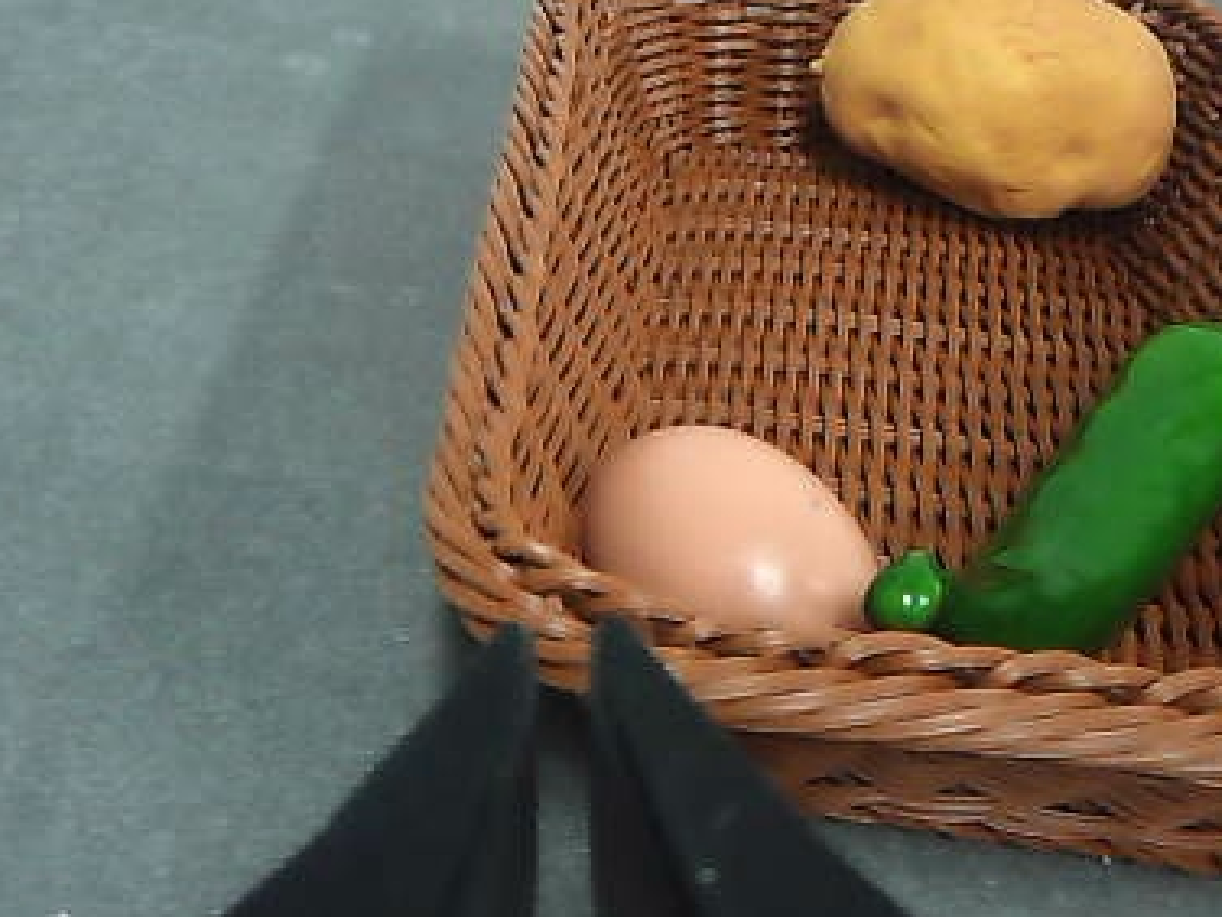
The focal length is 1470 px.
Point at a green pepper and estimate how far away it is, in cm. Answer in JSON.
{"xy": [1116, 479], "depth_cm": 27.7}
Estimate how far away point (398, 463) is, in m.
0.317
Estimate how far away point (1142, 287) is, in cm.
38.3
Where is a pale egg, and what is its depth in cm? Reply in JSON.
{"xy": [732, 534], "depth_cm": 24.0}
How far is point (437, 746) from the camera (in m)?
0.099
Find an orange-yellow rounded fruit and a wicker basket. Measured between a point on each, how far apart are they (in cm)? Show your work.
Orange-yellow rounded fruit: pixel (996, 92), depth ~ 37.1 cm
Wicker basket: pixel (573, 151), depth ~ 32.7 cm
Gap in the image plane ~ 10.8 cm
Depth gap = 37.1 - 32.7 = 4.4 cm
Distance = sqrt(gap in the image plane**2 + depth gap**2) = sqrt(10.8**2 + 4.4**2) = 11.7 cm
